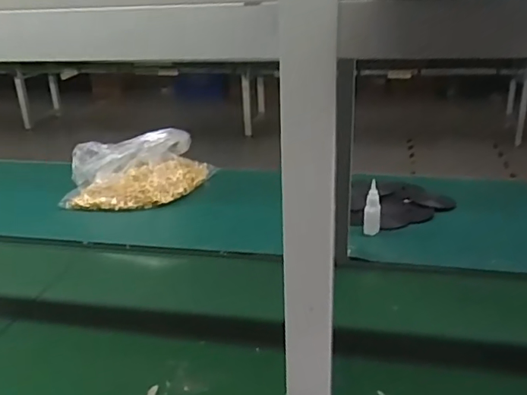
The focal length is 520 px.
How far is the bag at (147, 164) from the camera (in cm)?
118.7
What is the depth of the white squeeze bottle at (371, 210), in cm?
97.5
